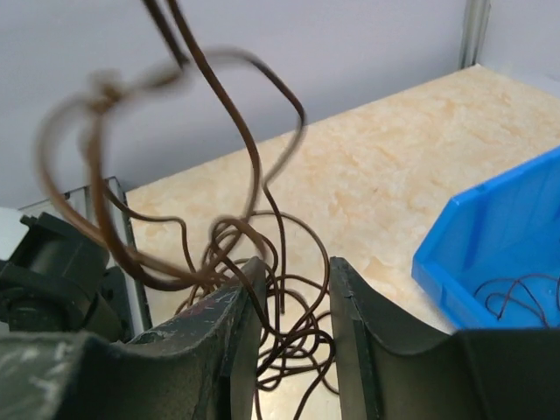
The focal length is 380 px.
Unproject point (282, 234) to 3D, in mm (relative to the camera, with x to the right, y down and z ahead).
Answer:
(4, 31, 467)

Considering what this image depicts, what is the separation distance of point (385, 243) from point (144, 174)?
420 mm

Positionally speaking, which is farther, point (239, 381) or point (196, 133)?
point (196, 133)

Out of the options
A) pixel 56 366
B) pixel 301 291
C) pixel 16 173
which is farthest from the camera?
pixel 16 173

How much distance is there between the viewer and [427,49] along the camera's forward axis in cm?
72.6

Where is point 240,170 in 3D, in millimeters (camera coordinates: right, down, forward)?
(-60, -62, 595)

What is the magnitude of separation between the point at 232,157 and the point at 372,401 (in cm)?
58.5

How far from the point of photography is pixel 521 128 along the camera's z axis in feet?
1.824

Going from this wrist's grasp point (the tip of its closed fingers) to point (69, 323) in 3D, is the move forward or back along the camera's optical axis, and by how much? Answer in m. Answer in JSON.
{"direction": "forward", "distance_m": 0.162}

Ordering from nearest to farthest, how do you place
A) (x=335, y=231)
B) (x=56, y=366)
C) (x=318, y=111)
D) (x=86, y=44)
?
(x=56, y=366)
(x=335, y=231)
(x=86, y=44)
(x=318, y=111)

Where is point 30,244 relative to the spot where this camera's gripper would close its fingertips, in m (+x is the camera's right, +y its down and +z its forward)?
(-0.201, 0.005, 0.159)

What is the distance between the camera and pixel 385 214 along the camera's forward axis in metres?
0.472

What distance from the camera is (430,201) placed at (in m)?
0.476

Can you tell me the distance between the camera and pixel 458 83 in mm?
686

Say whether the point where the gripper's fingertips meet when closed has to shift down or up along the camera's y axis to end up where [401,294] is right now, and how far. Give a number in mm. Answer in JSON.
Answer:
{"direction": "down", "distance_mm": 66}

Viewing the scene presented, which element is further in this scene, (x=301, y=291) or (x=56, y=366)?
(x=301, y=291)

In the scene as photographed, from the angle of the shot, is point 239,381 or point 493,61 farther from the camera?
point 493,61

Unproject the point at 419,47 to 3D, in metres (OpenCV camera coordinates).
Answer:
(0.272, -0.316, 0.717)

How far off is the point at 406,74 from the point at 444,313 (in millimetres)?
555

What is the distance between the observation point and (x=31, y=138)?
0.558 m

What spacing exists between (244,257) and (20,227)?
0.744 feet

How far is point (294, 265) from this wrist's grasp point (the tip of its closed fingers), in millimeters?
293

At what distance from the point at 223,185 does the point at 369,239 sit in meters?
0.240

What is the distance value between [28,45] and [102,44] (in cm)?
8.4

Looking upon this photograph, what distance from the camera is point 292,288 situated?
0.416 metres

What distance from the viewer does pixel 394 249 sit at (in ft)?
1.408

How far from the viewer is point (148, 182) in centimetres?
66.0
